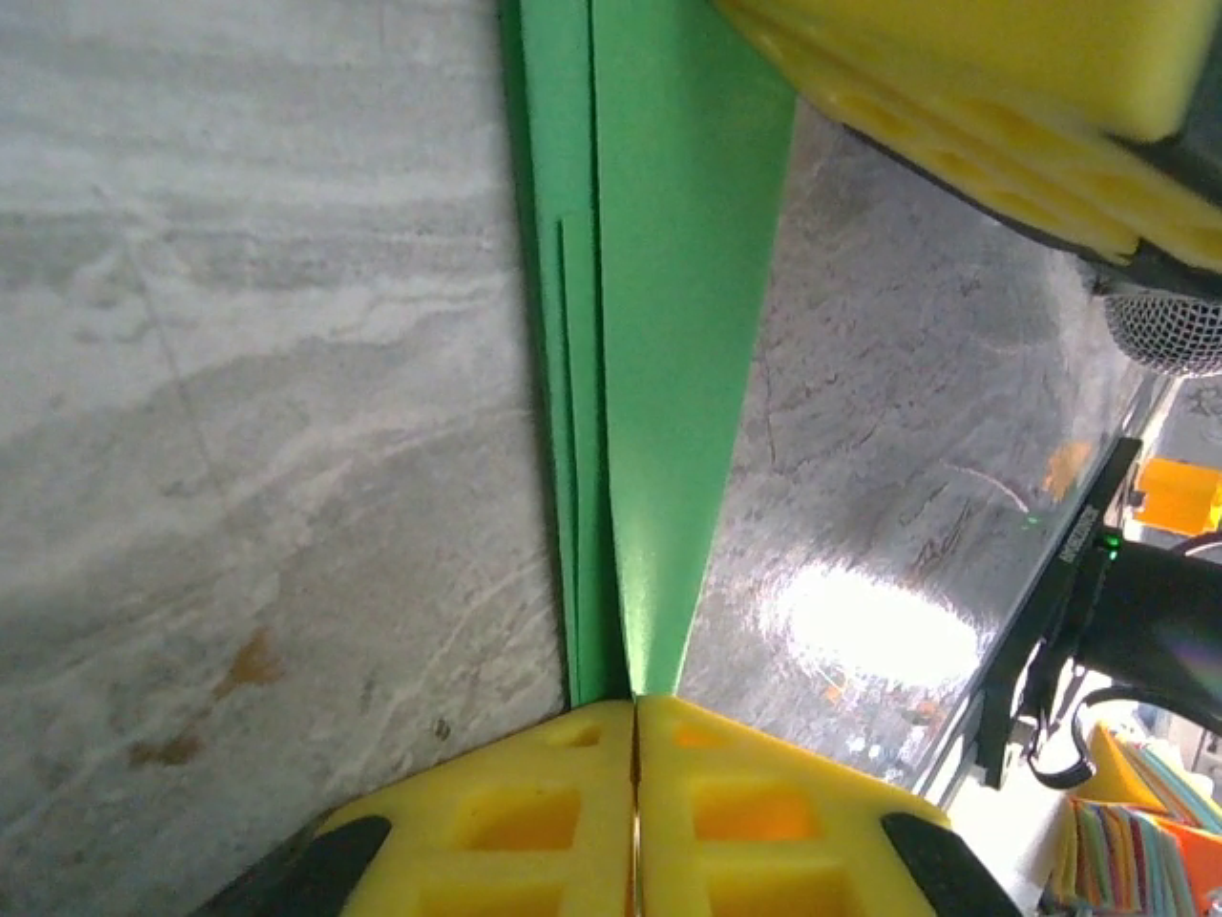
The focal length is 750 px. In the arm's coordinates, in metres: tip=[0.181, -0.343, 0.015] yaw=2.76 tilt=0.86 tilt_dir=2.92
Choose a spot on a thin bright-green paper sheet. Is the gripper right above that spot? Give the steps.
Thin bright-green paper sheet: pixel (661, 287)
Where the gripper would land: (607, 727)
Error right in the image ≈ 0.006 m
Error up in the image ≈ 0.055 m
Image right, in the arm's axes = (cos(yaw), sin(yaw)) = (cos(2.76), sin(2.76)) = (-0.928, 0.372)
Image up, in the arm's axes = (-sin(yaw), cos(yaw)) = (-0.372, -0.928)
Move = error right · image right + error up · image up = 0.006 · (-0.928, 0.372) + 0.055 · (-0.372, -0.928) = (-0.026, -0.049) m
New position = tip + move = (0.181, -0.343) + (-0.026, -0.049) = (0.155, -0.392) m
Distance to move = √((-0.026)² + (-0.049)²) = 0.055 m
Lined up (within 0.02 m)? 0.055 ≥ 0.02, so no
